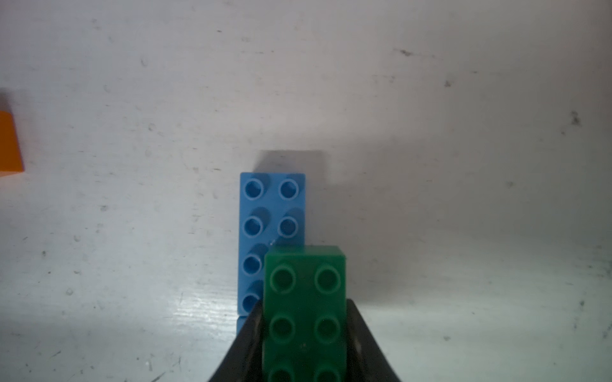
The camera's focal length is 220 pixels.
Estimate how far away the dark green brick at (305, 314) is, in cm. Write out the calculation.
Real size ≈ 3.1 cm
Opposite edges: (263, 314), (346, 314)
Size in pixels = 346 − 263 = 83 px
Distance from the camera = focal length × real size / size in pixels = 220 × 3.1 / 83 = 8.2 cm
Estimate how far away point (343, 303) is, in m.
0.080
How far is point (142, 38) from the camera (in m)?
0.118
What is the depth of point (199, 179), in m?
0.120
